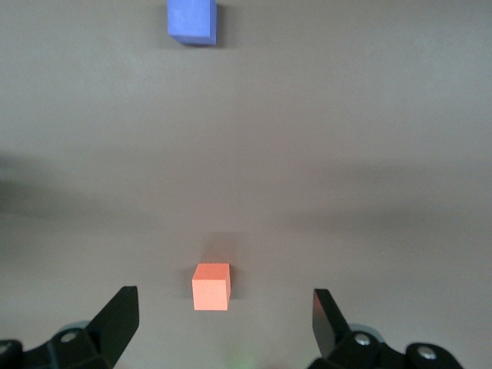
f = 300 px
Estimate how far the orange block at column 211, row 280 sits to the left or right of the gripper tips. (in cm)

Left 5.1 cm

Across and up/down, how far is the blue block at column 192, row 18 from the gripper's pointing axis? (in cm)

Left 6.4 cm, then up 26.1 cm

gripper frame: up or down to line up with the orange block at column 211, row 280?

Down

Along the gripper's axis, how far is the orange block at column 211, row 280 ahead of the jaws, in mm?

Approx. 349 mm

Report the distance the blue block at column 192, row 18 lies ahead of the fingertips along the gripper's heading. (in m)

Approx. 0.280 m

